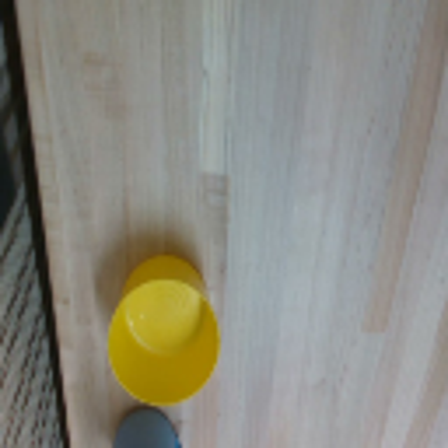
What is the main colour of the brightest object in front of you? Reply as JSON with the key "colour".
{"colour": "yellow"}
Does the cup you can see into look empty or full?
The cup looks empty.
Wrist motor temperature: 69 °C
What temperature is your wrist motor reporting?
69 °C
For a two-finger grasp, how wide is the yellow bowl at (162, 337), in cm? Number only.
11.2
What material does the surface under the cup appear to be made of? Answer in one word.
Wood
